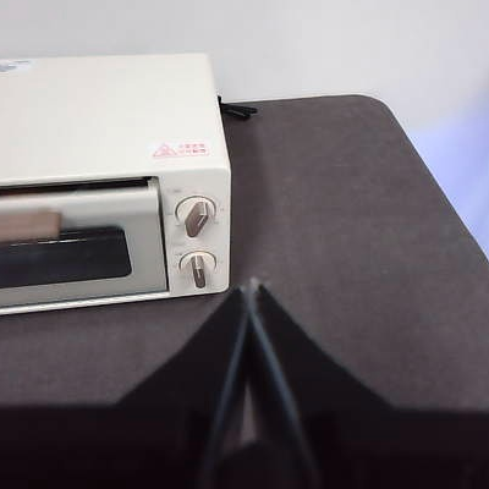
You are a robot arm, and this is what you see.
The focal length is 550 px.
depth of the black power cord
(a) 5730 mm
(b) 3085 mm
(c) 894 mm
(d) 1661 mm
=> c
